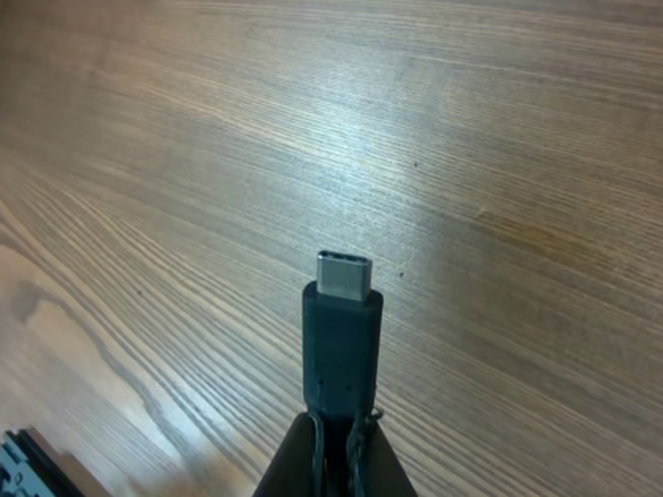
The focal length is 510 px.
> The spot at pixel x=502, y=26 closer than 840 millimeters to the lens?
Yes
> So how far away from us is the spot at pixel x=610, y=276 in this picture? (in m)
0.296 meters
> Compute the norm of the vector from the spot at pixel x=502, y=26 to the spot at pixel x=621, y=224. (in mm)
164 millimeters
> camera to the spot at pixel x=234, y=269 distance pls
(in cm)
42.7 centimeters
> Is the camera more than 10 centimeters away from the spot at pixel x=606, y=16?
Yes
